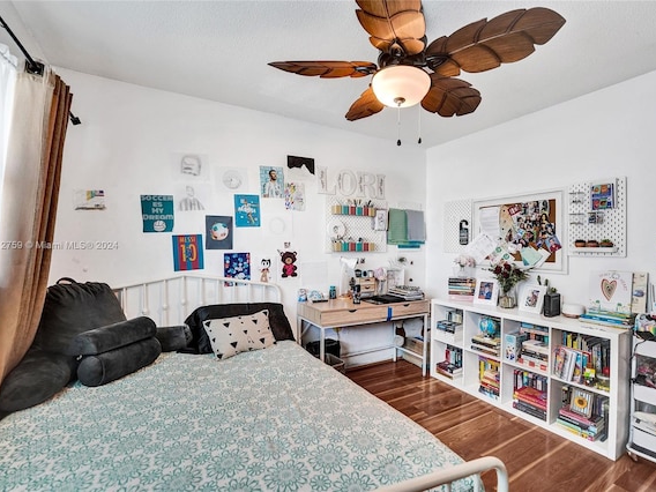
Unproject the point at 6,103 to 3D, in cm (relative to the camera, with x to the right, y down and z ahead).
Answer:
(-137, -61, 143)

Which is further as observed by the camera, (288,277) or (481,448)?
(288,277)

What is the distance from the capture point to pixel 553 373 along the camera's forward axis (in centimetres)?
215

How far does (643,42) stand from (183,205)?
3062 millimetres

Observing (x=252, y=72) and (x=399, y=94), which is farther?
(x=252, y=72)

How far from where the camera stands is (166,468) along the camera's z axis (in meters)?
1.05

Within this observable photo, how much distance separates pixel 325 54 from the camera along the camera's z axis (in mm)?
1916

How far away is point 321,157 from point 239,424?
2.37m

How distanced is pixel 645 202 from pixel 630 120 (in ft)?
1.85

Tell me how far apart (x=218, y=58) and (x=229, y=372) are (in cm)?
188

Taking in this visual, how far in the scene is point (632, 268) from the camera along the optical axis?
2.07 metres

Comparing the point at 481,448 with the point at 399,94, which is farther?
the point at 481,448

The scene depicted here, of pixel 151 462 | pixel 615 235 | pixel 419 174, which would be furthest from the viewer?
pixel 419 174

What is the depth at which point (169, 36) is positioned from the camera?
179 centimetres

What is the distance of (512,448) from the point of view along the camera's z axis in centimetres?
195

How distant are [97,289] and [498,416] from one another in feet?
9.37

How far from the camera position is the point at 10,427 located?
128cm

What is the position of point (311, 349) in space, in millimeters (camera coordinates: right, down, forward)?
(-147, 941, 2940)

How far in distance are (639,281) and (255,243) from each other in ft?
9.02

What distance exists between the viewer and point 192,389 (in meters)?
1.64

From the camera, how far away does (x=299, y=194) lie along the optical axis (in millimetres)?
2953

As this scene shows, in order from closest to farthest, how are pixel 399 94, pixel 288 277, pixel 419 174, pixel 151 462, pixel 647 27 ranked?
pixel 151 462 < pixel 399 94 < pixel 647 27 < pixel 288 277 < pixel 419 174

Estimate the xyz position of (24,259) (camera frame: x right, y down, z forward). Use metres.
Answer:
(-1.35, 0.06, 1.49)
